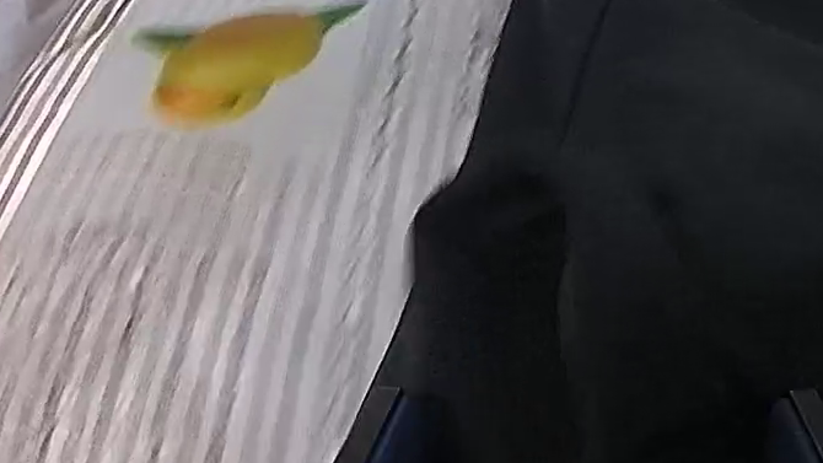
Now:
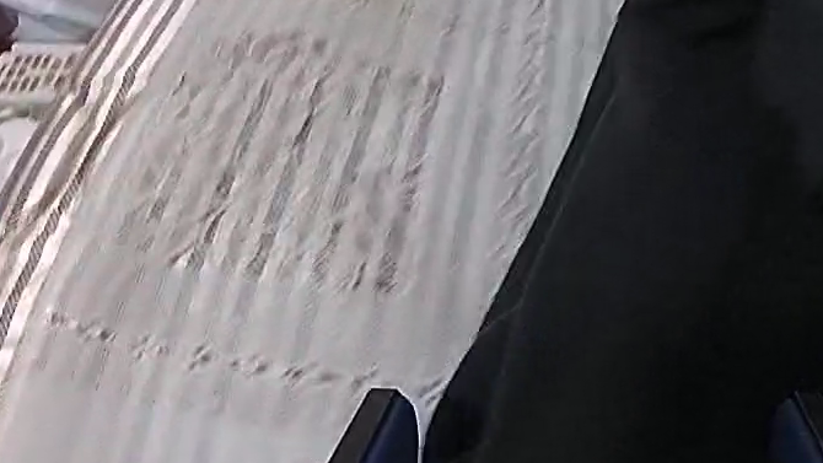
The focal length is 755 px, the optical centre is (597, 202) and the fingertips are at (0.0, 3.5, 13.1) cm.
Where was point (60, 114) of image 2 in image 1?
out of view
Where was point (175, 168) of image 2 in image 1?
[10, 377]
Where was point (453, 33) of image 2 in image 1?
[282, 205]
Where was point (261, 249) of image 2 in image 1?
out of view
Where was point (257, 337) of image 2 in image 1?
out of view
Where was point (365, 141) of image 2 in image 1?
[186, 343]
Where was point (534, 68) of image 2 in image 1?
[366, 241]
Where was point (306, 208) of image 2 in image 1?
[129, 422]
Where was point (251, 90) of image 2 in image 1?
[78, 286]
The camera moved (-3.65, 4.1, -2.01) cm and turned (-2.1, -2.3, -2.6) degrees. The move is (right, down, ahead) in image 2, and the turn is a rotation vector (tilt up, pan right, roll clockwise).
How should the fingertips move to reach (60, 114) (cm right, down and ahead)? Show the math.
Match in image 1: out of view, so can't triangulate
Estimated depth ≈ 18.0 cm
Right of the camera ≈ -15.8 cm
Down from the camera ≈ -2.6 cm
From the fingertips = (right, down, depth) − fingertips = (-15.8, -2.6, 18.0) − (0.0, 3.5, 13.1) = (-15.8, -6.1, 4.9) cm
Would the fingertips close on that exact spot? no
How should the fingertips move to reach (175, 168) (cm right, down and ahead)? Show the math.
Match in image 1: (10, 377)
Lens distortion: too large to triangulate
Estimated depth ≈ 17.5 cm
Right of the camera ≈ -11.0 cm
Down from the camera ≈ -0.9 cm
From the fingertips = (right, down, depth) − fingertips = (-11.0, -0.9, 17.5) − (0.0, 3.5, 13.1) = (-11.0, -4.4, 4.4) cm
Would the fingertips close on that exact spot? no
